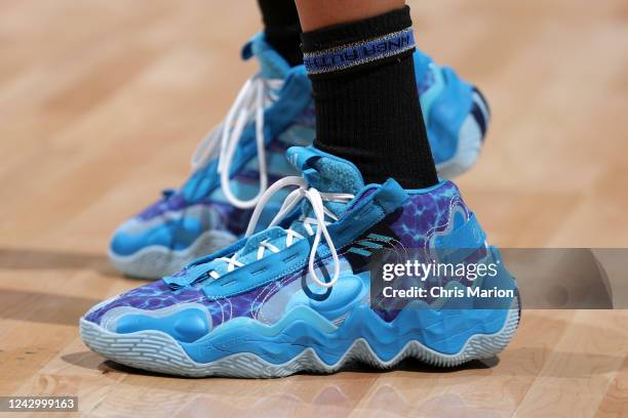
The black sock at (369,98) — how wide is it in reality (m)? about 0.07m
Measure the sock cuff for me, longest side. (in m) about 0.08m
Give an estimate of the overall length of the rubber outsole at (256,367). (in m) about 0.29m
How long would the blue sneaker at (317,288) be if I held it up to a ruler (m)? about 0.30m
